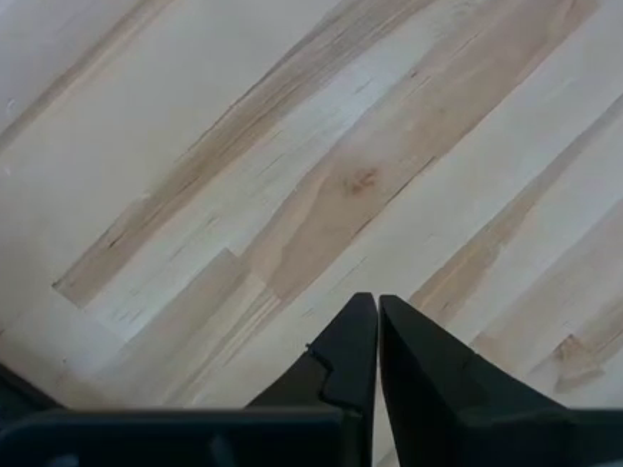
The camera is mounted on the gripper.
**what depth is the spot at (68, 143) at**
approx. 20.2 cm

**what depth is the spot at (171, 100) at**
approx. 20.3 cm

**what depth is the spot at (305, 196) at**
approx. 22.1 cm

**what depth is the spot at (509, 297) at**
approx. 24.9 cm

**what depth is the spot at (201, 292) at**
approx. 22.5 cm

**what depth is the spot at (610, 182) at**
approx. 24.1 cm

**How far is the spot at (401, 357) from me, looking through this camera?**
approx. 7.8 cm

